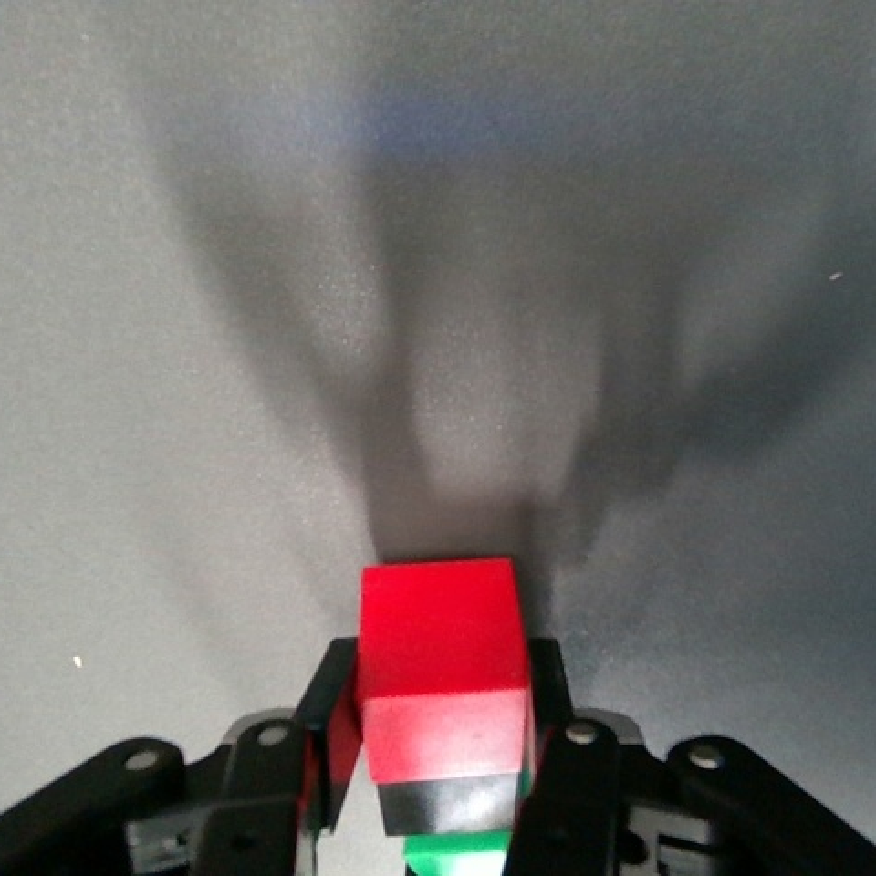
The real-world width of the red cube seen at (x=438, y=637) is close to 0.034 m.
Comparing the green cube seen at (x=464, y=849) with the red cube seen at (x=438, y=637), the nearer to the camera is the red cube.
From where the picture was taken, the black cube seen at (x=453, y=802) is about 0.181 m away.
